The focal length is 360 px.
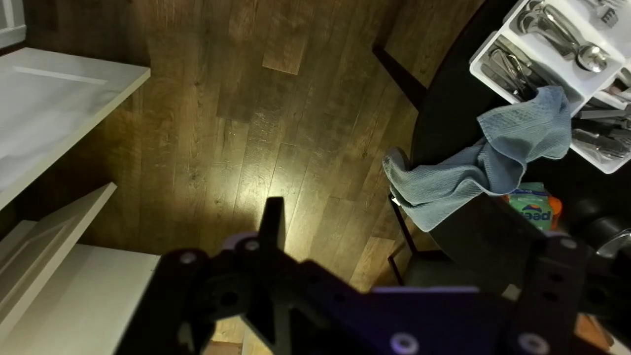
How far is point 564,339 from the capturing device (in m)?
0.072

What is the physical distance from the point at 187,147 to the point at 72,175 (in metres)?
0.503

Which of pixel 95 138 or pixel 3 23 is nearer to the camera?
pixel 3 23

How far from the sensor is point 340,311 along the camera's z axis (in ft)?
0.269

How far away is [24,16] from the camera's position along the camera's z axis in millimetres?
1187

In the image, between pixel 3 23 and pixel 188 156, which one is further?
pixel 188 156

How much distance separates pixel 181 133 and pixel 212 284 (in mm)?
1446

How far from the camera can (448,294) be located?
0.098 meters

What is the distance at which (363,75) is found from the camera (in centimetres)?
135.9

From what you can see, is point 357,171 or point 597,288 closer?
point 597,288

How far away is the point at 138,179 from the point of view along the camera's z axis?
154.8 centimetres

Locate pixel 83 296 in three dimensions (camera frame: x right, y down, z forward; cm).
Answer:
(-97.1, 48.8, 149.9)

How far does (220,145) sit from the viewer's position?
1.484m

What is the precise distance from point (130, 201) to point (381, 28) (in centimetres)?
127.5

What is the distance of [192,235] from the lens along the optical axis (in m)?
1.775

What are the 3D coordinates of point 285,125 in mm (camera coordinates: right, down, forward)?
(-129, -212, 1449)

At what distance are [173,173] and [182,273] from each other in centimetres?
155.9
